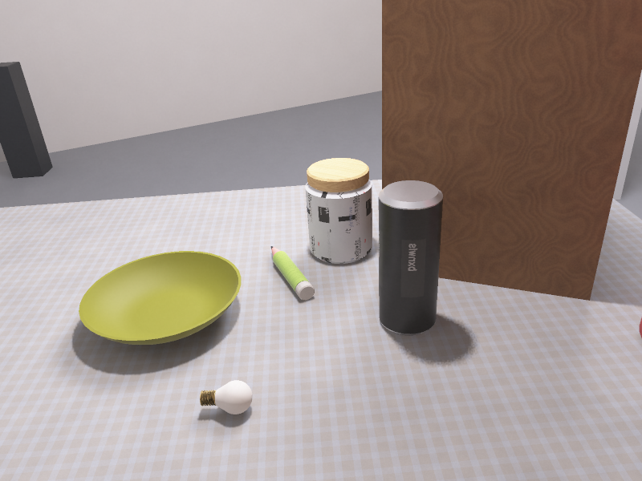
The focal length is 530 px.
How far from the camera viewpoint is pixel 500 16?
1.414ft

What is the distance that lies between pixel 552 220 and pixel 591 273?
0.066 m

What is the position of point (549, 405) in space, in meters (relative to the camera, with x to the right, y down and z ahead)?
(0.174, 0.125, 0.404)

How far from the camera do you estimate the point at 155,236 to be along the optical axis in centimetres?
69.1

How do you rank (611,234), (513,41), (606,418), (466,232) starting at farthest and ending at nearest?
1. (611,234)
2. (466,232)
3. (513,41)
4. (606,418)

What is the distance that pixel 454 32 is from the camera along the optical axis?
44.9 centimetres

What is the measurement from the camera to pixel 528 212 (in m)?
0.498

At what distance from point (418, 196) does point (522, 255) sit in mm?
157

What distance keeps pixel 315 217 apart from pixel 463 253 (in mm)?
161

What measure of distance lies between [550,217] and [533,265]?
2.13 inches

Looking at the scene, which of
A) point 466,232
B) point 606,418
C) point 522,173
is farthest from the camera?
point 466,232

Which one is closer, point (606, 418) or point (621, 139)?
point (606, 418)

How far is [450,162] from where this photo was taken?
0.503m

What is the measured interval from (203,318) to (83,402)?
0.423ft

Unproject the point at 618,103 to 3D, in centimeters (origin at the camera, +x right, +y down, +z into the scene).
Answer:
(24.0, -11.1, 43.0)

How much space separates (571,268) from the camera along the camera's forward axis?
0.508m

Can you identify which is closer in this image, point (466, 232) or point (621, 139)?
point (621, 139)

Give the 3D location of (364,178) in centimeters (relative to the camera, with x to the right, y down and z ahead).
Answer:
(4.7, -6.6, 56.6)

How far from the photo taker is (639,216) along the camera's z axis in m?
2.246

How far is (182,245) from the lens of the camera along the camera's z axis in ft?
2.176

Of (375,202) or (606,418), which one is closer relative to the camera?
(606,418)

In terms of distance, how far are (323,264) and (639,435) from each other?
1.112 ft

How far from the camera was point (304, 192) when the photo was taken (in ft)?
2.584
